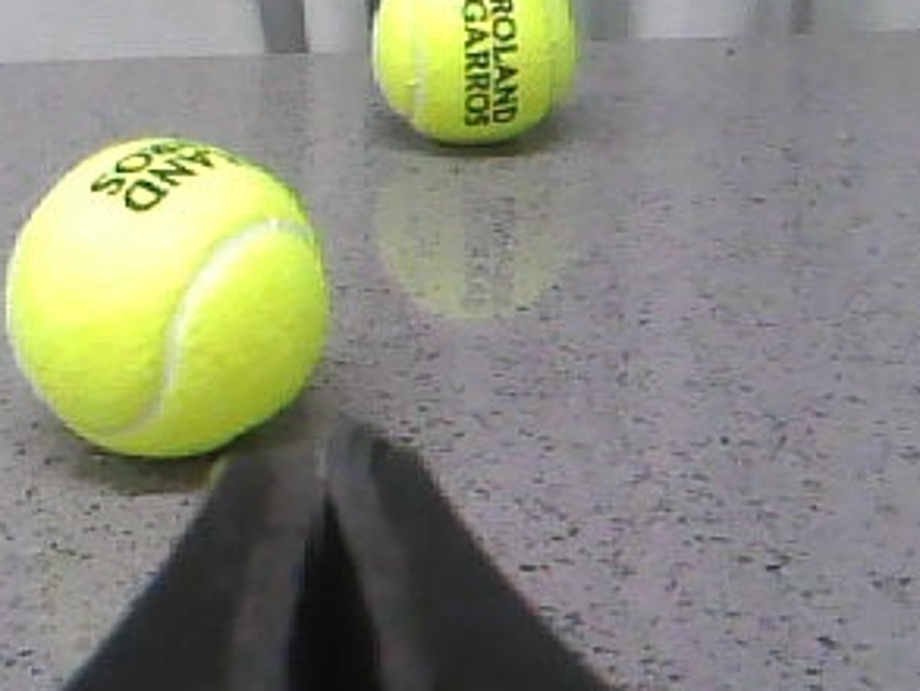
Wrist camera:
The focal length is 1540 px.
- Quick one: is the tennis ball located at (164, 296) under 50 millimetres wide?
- no
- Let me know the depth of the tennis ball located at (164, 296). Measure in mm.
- 298 millimetres or so.
